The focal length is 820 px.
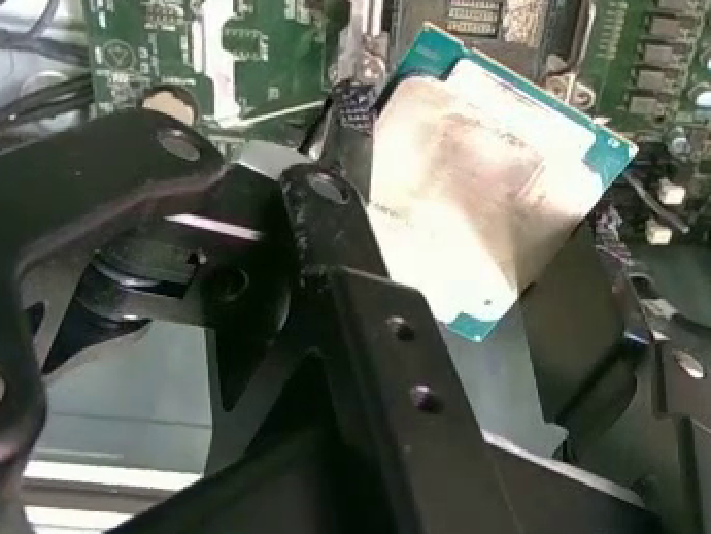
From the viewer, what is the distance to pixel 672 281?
1.078ft

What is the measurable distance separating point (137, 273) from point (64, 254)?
0.78 inches

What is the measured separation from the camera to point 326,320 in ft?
0.29

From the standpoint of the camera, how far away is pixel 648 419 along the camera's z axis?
10.5 cm

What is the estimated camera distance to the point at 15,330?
0.07 m

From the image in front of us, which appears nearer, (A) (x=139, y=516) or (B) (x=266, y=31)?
(A) (x=139, y=516)

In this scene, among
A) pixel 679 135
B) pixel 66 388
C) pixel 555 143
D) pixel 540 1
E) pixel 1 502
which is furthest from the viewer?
pixel 679 135

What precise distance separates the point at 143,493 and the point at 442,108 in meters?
0.15

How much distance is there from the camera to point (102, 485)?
23.2 centimetres

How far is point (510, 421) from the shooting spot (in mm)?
263

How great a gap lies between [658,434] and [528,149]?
0.06 meters

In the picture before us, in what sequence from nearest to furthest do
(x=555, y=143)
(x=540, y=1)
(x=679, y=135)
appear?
(x=555, y=143), (x=540, y=1), (x=679, y=135)

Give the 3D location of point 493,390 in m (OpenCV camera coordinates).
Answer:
(0.047, 0.042, 0.275)

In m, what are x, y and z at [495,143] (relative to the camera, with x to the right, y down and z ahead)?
(0.024, -0.021, 0.138)

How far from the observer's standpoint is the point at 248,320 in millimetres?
110

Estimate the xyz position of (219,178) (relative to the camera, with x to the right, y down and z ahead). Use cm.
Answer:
(-1.7, -1.1, 10.6)

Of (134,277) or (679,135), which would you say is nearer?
(134,277)

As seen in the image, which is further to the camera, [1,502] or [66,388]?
[66,388]

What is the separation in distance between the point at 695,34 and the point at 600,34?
0.04 meters

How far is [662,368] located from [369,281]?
0.156ft

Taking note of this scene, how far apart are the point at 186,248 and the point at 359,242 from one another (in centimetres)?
2.2

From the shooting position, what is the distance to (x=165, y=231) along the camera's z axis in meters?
0.10

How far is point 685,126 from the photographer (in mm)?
313
